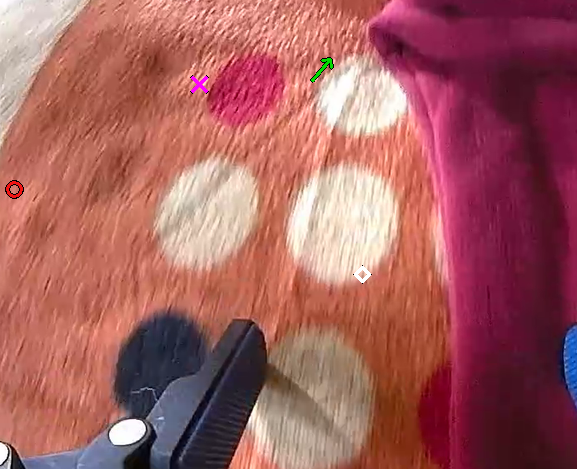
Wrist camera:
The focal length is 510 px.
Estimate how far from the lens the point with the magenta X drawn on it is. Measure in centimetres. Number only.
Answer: 17.8
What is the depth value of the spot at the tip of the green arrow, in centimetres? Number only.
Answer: 17.8
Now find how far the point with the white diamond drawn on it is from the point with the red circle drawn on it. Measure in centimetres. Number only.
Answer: 12.4
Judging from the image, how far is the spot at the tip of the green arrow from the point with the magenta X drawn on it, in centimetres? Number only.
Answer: 4.8
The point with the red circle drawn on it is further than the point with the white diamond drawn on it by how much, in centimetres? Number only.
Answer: 2.7
